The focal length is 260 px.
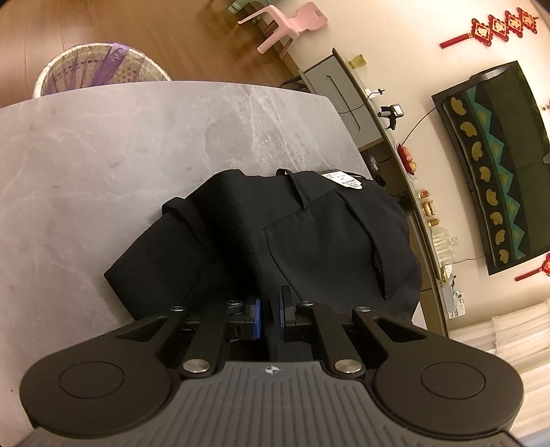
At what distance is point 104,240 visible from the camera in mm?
122

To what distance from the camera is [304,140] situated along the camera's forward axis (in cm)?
35.4

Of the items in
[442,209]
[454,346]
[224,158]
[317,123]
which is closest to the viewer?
[454,346]

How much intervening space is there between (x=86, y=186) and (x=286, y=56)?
224.0 cm

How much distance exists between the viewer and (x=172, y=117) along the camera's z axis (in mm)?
184

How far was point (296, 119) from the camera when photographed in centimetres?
36.1

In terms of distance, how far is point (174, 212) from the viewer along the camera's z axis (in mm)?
147

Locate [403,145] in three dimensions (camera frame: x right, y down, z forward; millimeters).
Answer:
(995, -651, 1682)

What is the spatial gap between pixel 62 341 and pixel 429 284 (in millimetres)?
1990

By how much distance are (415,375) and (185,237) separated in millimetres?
132

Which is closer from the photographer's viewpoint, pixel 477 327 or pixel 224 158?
pixel 224 158

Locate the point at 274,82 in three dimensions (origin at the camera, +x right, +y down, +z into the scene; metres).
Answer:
(0.019, -1.035, 1.577)

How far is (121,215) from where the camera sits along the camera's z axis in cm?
13.4

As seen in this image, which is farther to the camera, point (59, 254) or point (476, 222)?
point (476, 222)

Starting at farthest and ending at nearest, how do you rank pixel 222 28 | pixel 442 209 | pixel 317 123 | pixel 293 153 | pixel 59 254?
pixel 442 209
pixel 222 28
pixel 317 123
pixel 293 153
pixel 59 254

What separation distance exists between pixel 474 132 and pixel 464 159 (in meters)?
0.22

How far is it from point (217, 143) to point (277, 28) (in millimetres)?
2158

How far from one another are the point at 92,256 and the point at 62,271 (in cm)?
2.0

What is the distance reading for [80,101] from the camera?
0.404ft

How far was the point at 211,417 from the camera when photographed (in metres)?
0.04

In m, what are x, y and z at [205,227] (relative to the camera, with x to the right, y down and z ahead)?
(-0.039, -0.002, 0.152)

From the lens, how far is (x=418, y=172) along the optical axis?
1.70m

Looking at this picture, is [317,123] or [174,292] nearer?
[174,292]
